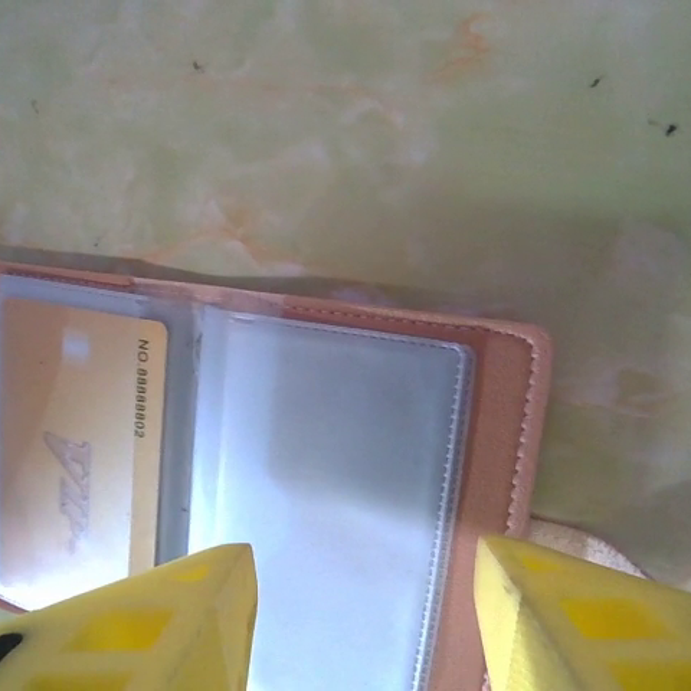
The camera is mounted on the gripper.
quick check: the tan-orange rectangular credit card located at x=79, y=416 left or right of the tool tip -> left
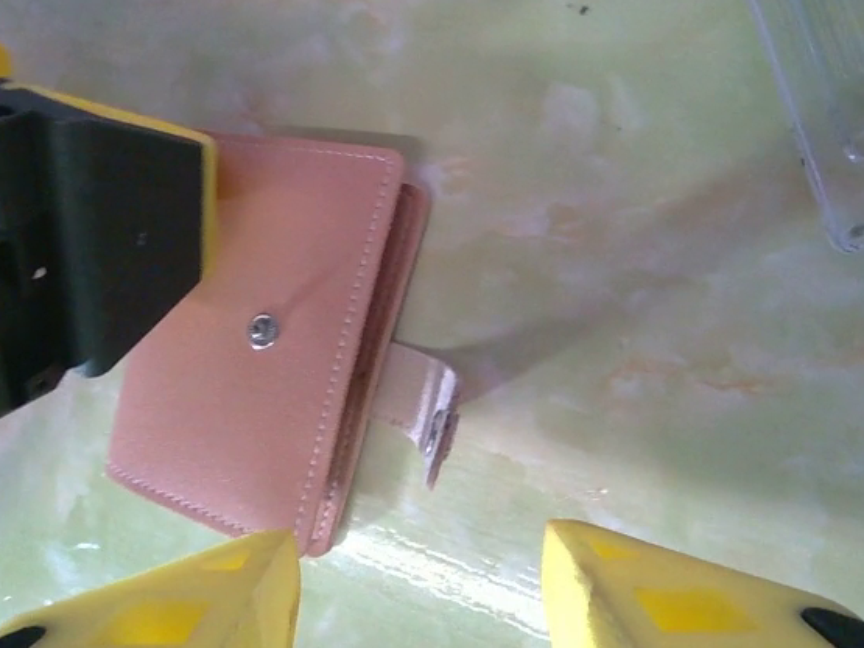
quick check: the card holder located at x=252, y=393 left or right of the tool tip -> left
